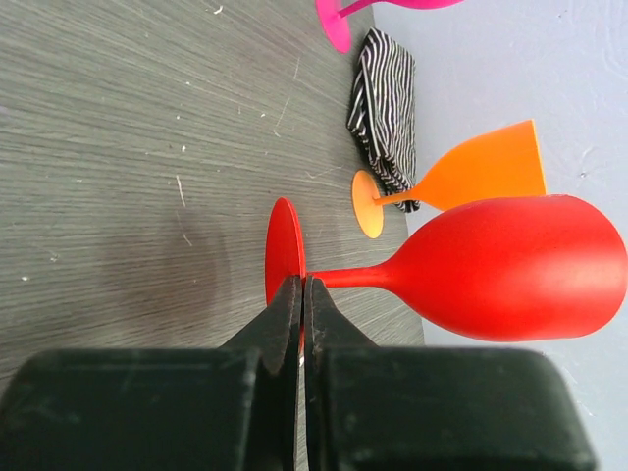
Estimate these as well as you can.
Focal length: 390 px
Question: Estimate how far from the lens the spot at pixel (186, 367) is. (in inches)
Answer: 1.3 inches.

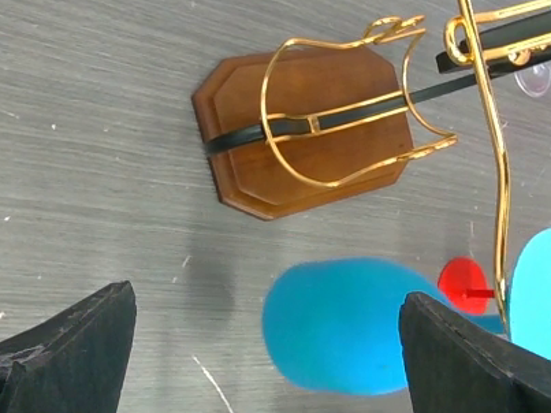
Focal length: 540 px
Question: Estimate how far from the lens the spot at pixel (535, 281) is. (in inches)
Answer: 7.8 inches.

